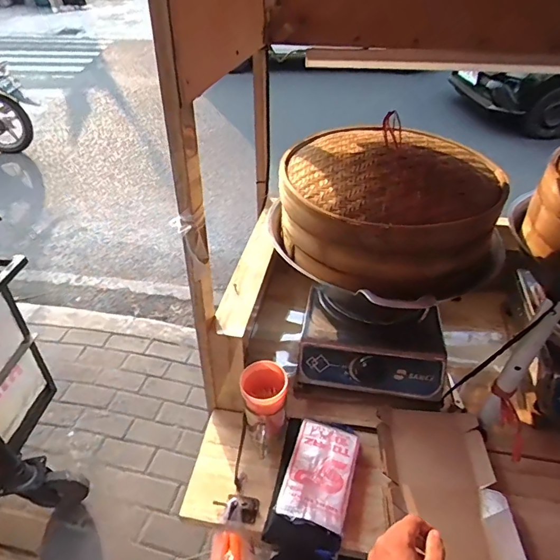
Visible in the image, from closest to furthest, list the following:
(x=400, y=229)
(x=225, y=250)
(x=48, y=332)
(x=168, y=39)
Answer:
(x=168, y=39)
(x=400, y=229)
(x=48, y=332)
(x=225, y=250)

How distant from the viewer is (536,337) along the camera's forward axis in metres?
0.625

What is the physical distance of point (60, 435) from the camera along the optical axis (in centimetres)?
158.3

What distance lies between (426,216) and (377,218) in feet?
0.257

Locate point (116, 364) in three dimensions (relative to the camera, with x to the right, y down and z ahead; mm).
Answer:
(-723, 373, 1862)

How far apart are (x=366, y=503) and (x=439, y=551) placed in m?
0.204

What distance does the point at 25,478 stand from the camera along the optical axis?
49.02 inches

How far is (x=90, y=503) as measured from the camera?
139.8cm

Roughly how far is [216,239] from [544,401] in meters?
2.250

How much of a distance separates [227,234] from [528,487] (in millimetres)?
2322

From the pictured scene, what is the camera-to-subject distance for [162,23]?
17.35 inches

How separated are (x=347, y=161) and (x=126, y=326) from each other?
1.639 m

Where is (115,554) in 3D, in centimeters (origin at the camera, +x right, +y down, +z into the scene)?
(-50.7, 84.6, 129.7)

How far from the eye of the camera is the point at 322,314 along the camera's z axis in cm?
84.7

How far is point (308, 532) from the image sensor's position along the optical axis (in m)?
0.628

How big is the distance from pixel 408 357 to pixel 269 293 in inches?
15.19

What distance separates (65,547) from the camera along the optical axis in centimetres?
133.8

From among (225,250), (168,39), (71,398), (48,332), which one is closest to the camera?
(168,39)

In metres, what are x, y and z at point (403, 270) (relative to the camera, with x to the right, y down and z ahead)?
(0.194, -0.015, 0.660)

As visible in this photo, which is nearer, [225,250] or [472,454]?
[472,454]

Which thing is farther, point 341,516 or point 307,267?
point 307,267

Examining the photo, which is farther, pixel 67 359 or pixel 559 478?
pixel 67 359

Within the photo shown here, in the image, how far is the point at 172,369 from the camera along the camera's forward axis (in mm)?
1881
